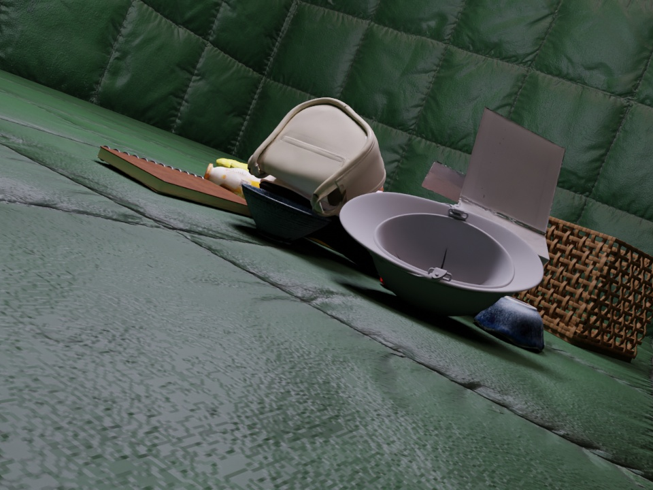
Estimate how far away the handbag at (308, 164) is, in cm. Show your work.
Endpoints: (288, 112), (378, 190)
Actual size ≈ 18.5 cm
Apparent size = √((378 - 288)² + (190 - 112)²) = 119 px
Focal length ≈ 620 px
Distance = focal length · actual size / apparent size = 620 · 18.5 / 119 = 96.4 cm
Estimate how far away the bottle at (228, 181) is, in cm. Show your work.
Endpoints: (209, 164), (257, 188)
Actual size ≈ 10.0 cm
Apparent size = √((257 - 209)² + (188 - 164)²) = 54 px
Distance = focal length · actual size / apparent size = 620 · 10.0 / 54 = 114.8 cm
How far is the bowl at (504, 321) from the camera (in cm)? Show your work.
Endpoints: (474, 317), (544, 348)
Actual size ≈ 11.0 cm
Apparent size = √((544 - 474)² + (348 - 317)²) = 77 px
Distance = focal length · actual size / apparent size = 620 · 11.0 / 77 = 88.6 cm
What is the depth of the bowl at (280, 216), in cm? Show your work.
Endpoints: (241, 186), (330, 221)
Actual size ≈ 13.7 cm
Apparent size = √((330 - 241)² + (221 - 186)²) = 96 px
Distance = focal length · actual size / apparent size = 620 · 13.7 / 96 = 88.5 cm
